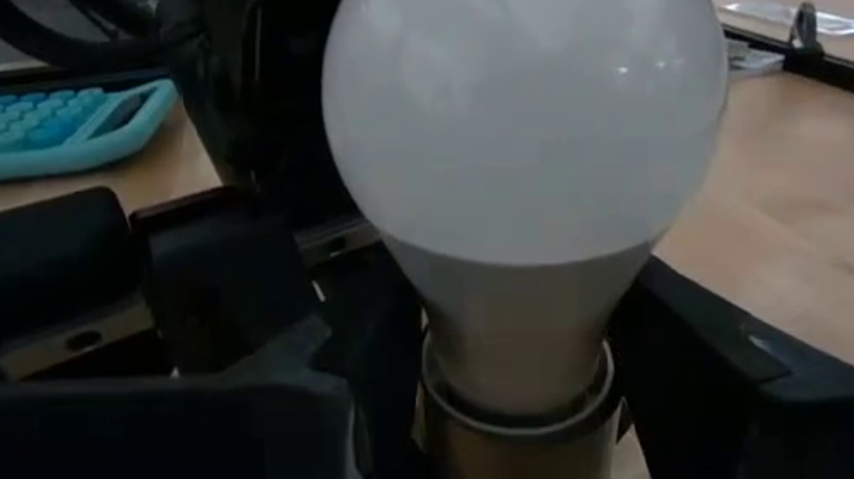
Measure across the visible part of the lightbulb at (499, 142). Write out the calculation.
Real span ≈ 4.4 cm
Edges: (324, 64), (674, 220)
Apparent span = sqrt((674 - 324)^2 + (220 - 64)^2) = 383 px
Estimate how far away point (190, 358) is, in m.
0.119
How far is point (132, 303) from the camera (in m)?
0.118
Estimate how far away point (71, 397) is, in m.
0.037
